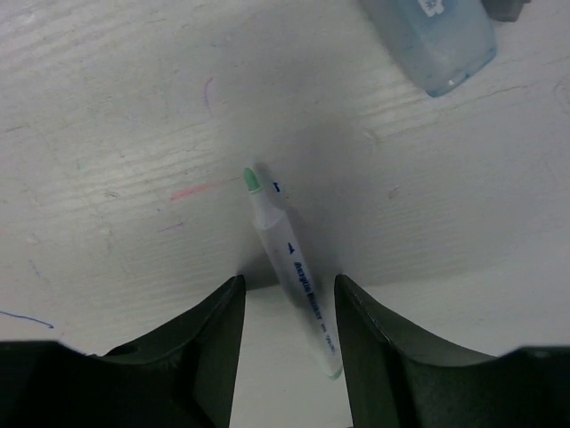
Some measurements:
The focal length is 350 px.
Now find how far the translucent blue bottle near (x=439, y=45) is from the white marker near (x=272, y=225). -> 3.2 in.
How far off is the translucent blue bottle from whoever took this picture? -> 3.8 in.
